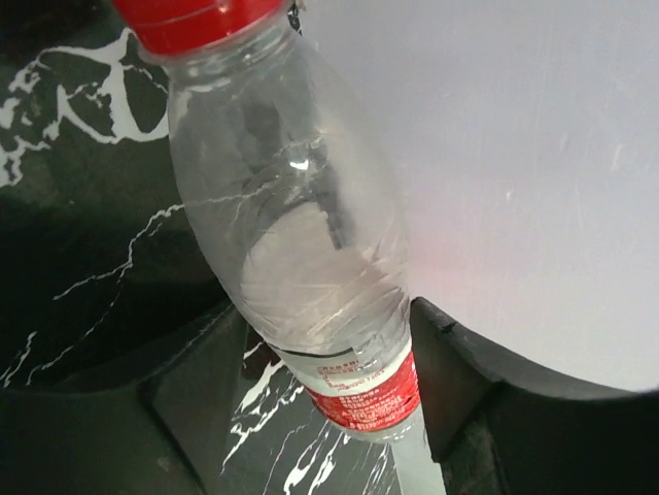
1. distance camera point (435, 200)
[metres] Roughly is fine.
0.18 metres
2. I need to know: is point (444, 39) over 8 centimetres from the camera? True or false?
true
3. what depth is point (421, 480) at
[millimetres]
445 millimetres
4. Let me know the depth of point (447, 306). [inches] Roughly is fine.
9 inches
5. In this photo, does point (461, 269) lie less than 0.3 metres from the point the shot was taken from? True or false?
true
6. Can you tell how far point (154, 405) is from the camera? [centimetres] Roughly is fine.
7 centimetres
